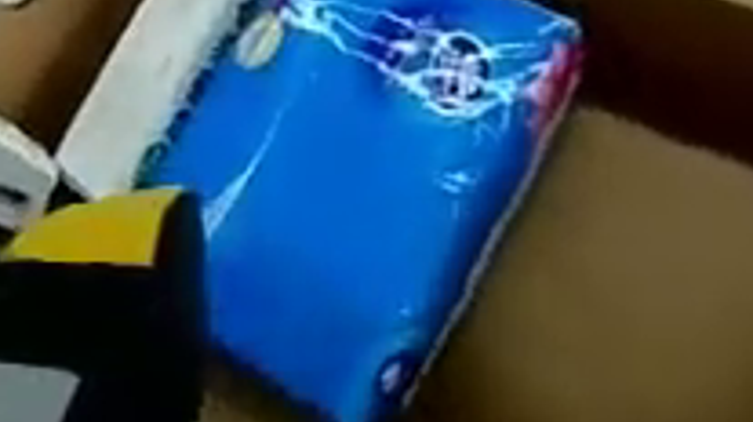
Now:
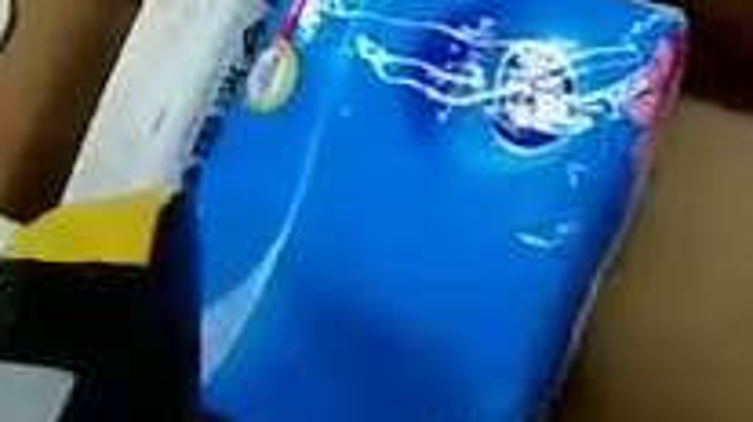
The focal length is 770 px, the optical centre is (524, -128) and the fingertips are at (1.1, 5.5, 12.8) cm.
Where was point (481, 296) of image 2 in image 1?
[400, 229]
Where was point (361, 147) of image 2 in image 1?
[322, 105]
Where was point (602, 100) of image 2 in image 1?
[509, 83]
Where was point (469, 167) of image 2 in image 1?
[403, 124]
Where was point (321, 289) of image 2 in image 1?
[278, 216]
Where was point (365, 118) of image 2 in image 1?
[327, 81]
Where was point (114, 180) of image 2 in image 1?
[120, 117]
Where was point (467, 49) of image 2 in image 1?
[412, 34]
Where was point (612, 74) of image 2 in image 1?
[519, 64]
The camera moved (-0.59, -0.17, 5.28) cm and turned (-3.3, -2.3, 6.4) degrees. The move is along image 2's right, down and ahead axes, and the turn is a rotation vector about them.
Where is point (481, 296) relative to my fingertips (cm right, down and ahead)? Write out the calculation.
Same point in image 1: (400, 229)
Lens distortion: too large to triangulate
Depth ≈ 13.9 cm
Right of the camera ≈ -0.9 cm
Down from the camera ≈ 8.6 cm
From the fingertips = (right, down, depth) - fingertips = (-0.9, 8.6, 13.9) - (1.1, 5.5, 12.8) = (-2.0, 3.1, 1.1) cm
Between the fingers? no
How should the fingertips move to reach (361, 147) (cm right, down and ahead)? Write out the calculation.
Same point in image 1: (322, 105)
Lens distortion: significant, but it mostly cancels in the depth
With the camera's turn undone = (322, 105) rotated by (3.3, 2.3, -6.4) degrees = (382, 74)
Parallax in y = 74 - 147 = -73 px
Pixels from centre = 74 - (-128) = 202 px
Depth = (focal length * move down - pixels from centre * move ahead) / parallax = (770 * (-0.17) - 202 * 5.28) / (-73) = (-130.9 - 1066.56) / (-73) = -1197.46 / (-73) = 16.4 cm
Right of the camera ≈ -3.7 cm
Down from the camera ≈ 6.2 cm
From the fingertips = (right, down, depth) - fingertips = (-3.7, 6.2, 16.4) - (1.1, 5.5, 12.8) = (-4.8, 0.7, 3.6) cm
Between the fingers? no
